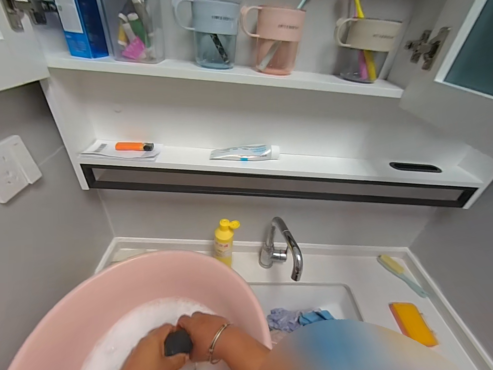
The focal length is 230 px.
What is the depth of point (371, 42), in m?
0.414
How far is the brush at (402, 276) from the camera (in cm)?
77.7
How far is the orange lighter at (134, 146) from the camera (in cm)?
54.2
